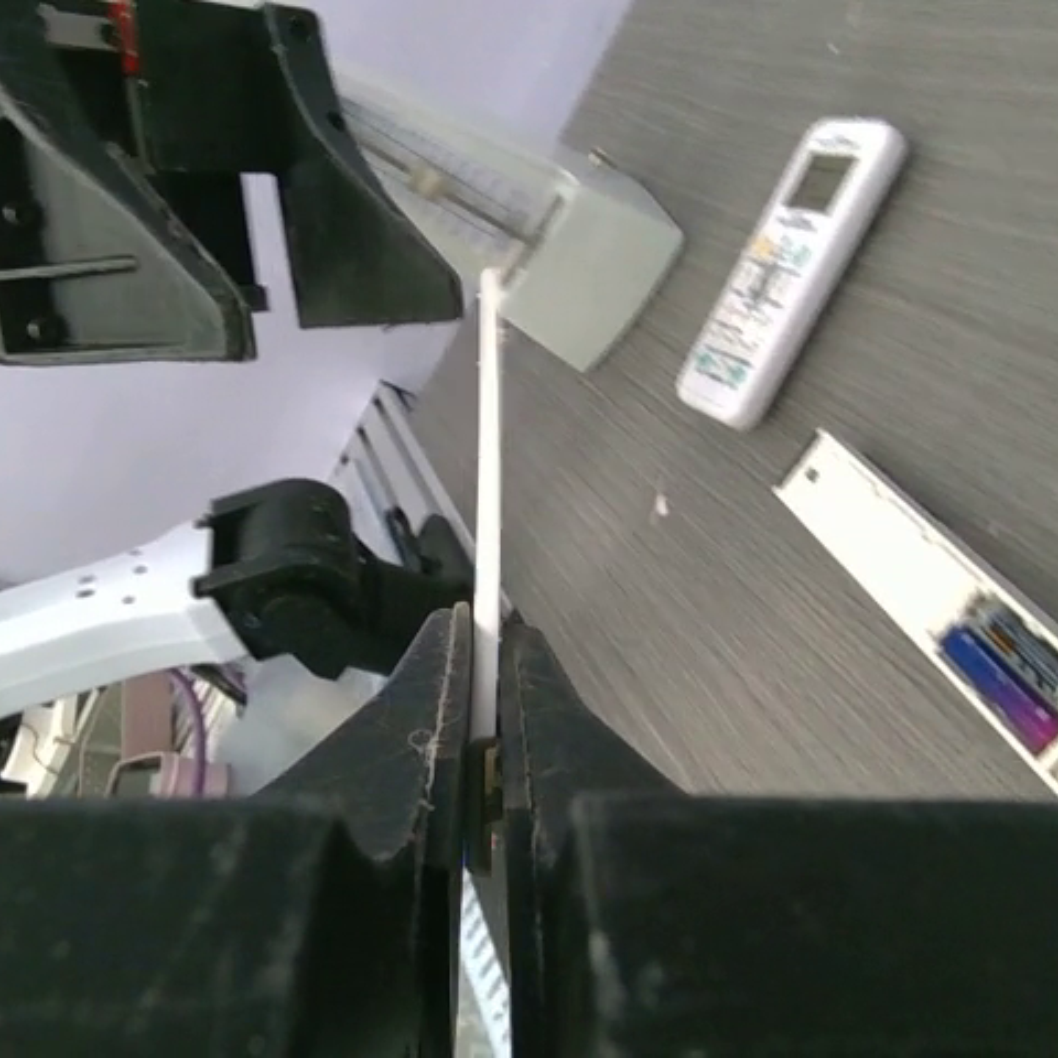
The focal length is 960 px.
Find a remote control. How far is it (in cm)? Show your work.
Location: (847, 159)
Edges: (709, 414), (870, 120)
Span in the image = √((870 − 709)² + (414 − 120)²) = 335 px
Actual span ≈ 13.1 cm
Depth = focal length × actual span ÷ span in the image = 960 × 13.1 ÷ 335 = 37.5 cm
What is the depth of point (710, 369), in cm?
40.9
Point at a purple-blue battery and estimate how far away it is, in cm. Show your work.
Location: (1034, 726)
Edges: (945, 634), (1053, 742)
Span in the image = √((1053 − 945)² + (742 − 634)²) = 153 px
Actual span ≈ 4.1 cm
Depth = focal length × actual span ÷ span in the image = 960 × 4.1 ÷ 153 = 25.7 cm
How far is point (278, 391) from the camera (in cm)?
77.5
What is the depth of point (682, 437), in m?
0.448
